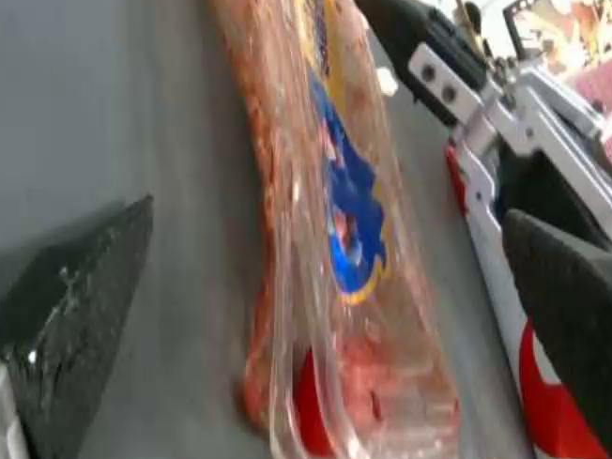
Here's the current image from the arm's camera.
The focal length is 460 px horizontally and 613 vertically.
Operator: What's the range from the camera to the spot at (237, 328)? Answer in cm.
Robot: around 15.0 centimetres
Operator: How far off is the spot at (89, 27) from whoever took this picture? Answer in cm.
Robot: around 13.7 centimetres
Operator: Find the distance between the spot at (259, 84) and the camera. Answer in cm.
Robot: around 15.1 centimetres
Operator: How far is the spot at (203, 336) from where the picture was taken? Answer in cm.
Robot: around 13.7 centimetres
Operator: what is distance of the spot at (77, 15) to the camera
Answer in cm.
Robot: around 13.4 centimetres
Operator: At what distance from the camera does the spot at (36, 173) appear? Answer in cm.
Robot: around 10.8 centimetres
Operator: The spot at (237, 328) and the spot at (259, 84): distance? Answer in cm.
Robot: around 6.1 centimetres
